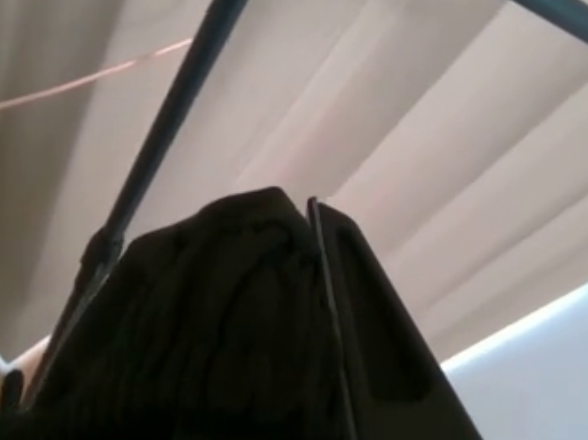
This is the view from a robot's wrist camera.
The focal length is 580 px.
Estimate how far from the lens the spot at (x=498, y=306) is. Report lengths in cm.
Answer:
124.4 centimetres.
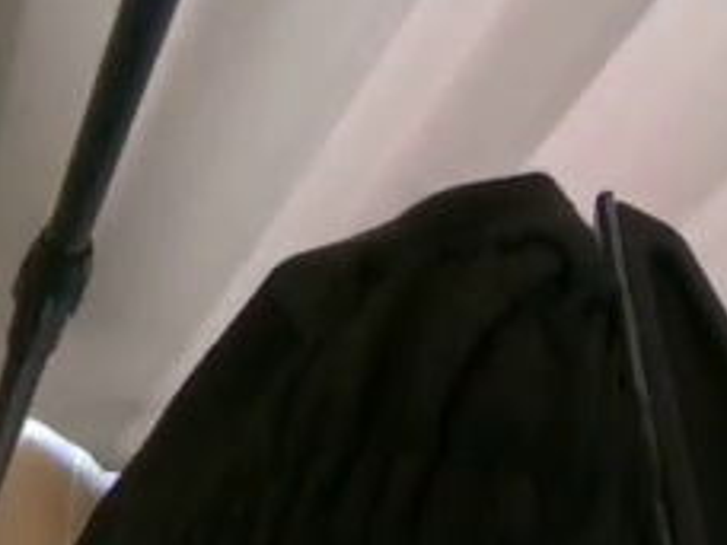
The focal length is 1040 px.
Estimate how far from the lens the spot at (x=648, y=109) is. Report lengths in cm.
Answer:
80.8 centimetres.
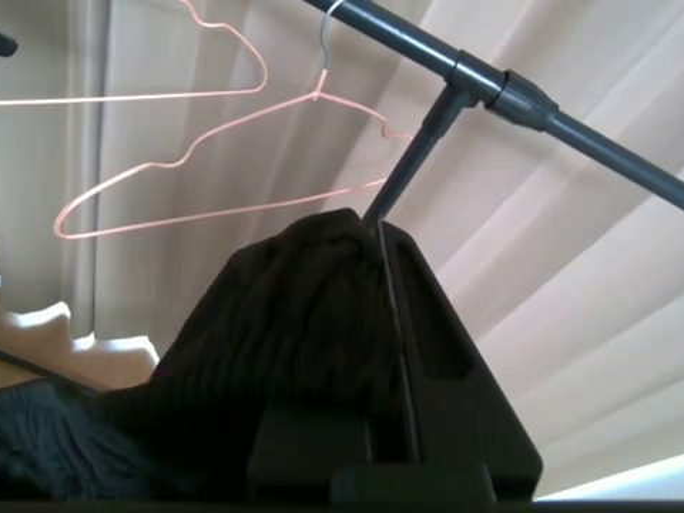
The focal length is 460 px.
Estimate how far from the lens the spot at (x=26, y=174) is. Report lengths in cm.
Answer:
90.1 centimetres.
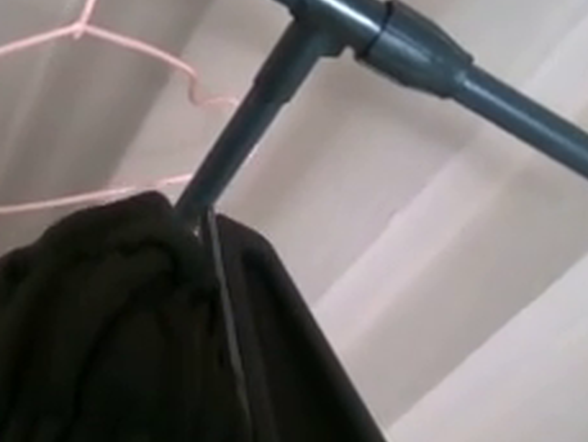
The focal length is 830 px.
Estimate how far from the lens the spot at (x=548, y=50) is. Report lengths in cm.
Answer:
67.8 centimetres.
